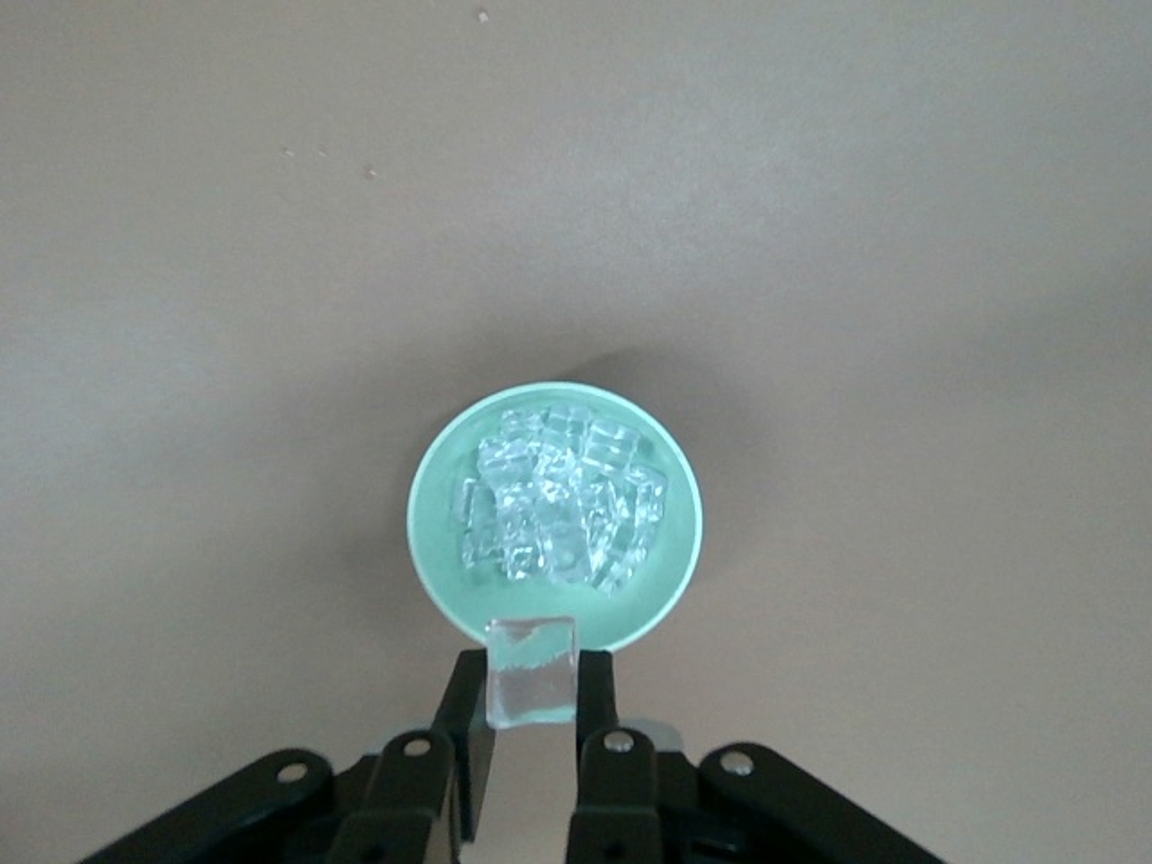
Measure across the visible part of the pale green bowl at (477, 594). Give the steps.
Real span ≈ 13.7 cm
Opposite edges: (410, 504), (700, 524)
Apparent span = √((700 - 410)² + (524 - 504)²) = 291 px
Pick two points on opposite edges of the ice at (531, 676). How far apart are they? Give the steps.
Real span ≈ 2.2 cm
Opposite edges: (531, 620), (531, 722)
Apparent span = 722 - 620 = 102 px
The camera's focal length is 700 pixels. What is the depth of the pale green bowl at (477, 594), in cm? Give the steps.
Distance from the camera = focal length · real span / apparent span = 700 · 13.7 / 291 = 33.0 cm
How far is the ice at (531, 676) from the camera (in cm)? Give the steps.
Distance from the camera = focal length · real span / apparent span = 700 · 2.2 / 102 = 15.1 cm
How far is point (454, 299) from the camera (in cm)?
35.2
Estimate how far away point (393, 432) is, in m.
0.37
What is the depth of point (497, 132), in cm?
33.4
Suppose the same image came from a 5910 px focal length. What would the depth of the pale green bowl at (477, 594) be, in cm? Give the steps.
Distance from the camera = focal length · real span / apparent span = 5910 · 13.7 / 291 = 278.2 cm
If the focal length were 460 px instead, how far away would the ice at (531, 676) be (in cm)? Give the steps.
Distance from the camera = focal length · real span / apparent span = 460 · 2.2 / 102 = 9.9 cm
